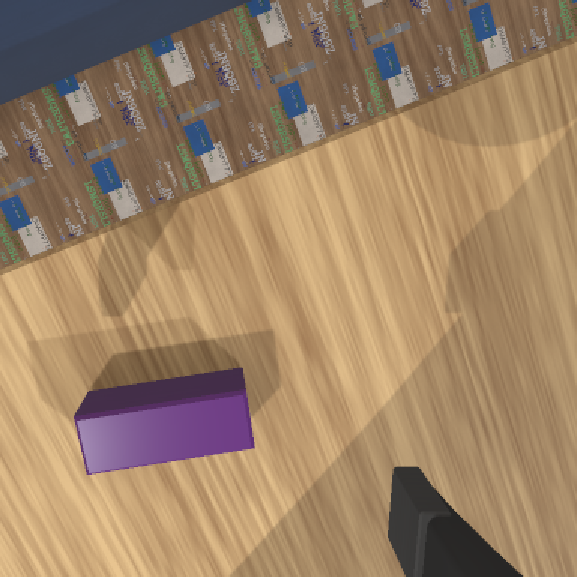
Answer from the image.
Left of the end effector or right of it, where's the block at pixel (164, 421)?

That's left.

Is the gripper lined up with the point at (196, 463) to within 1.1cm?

no

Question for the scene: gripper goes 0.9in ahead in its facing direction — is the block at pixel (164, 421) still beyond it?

yes

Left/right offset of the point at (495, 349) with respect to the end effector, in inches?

Best guess: 4.5in right.

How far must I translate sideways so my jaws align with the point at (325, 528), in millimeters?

Estimate: 50mm right.

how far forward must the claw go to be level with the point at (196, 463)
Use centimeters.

It's 6.7cm.

